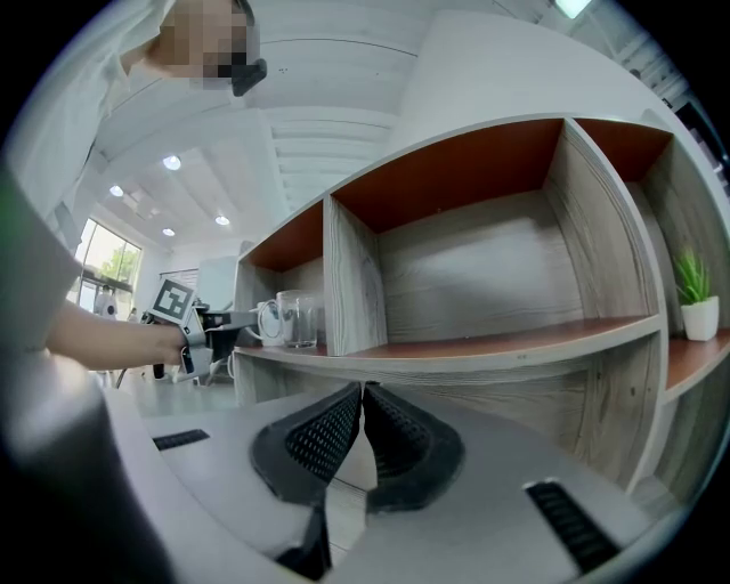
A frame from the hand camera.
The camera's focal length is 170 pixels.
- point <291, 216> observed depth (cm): 25.4
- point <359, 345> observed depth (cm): 21.8
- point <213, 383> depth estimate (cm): 214.1
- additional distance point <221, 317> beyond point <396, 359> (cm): 11.8
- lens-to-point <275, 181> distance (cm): 160.5
